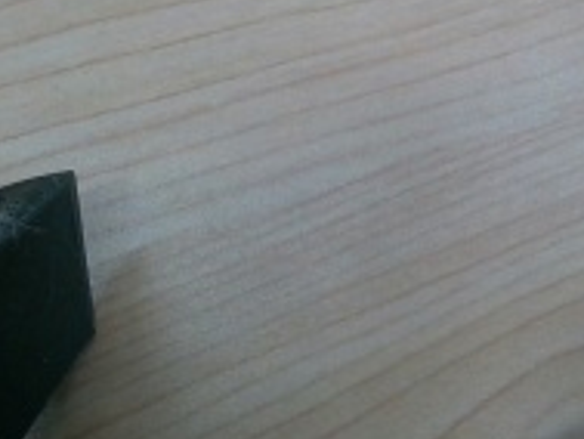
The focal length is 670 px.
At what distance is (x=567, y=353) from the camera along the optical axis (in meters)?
0.094

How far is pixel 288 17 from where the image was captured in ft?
0.389

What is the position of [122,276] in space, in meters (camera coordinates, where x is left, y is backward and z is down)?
(0.025, -0.104, 0.008)

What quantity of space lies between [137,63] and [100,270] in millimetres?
37

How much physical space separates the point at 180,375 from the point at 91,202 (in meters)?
0.031

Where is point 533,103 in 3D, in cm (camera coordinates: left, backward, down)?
(-4.1, -10.9, -1.9)

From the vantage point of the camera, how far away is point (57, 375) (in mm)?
83

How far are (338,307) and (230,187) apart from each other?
26 mm

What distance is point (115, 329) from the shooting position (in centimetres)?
10.1

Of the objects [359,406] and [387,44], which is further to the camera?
[387,44]

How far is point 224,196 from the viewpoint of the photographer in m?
0.108

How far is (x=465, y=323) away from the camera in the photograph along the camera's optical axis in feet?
0.319

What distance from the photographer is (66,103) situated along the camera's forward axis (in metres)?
0.116

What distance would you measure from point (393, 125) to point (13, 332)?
6.4 cm

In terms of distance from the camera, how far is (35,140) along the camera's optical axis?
0.373ft

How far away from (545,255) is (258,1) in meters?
0.067

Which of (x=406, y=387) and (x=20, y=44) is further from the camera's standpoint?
(x=20, y=44)

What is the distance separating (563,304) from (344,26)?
0.196 feet

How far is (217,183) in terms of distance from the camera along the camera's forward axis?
0.355 ft

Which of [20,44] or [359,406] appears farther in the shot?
[20,44]

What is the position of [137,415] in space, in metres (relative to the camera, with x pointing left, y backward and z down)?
(0.021, -0.097, 0.027)
